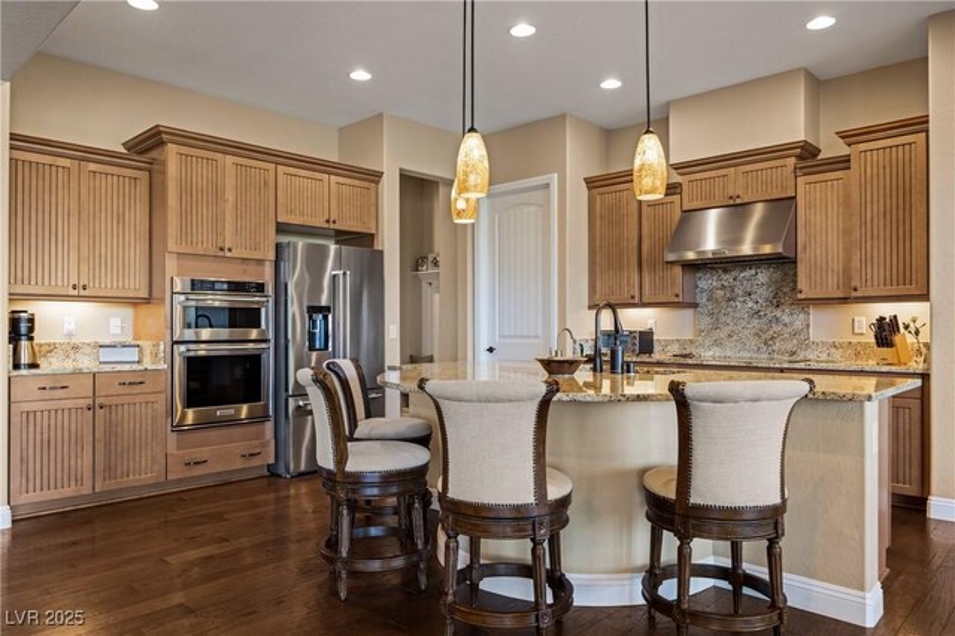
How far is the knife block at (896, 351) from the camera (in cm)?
435.2
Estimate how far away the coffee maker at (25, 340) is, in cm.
422.3
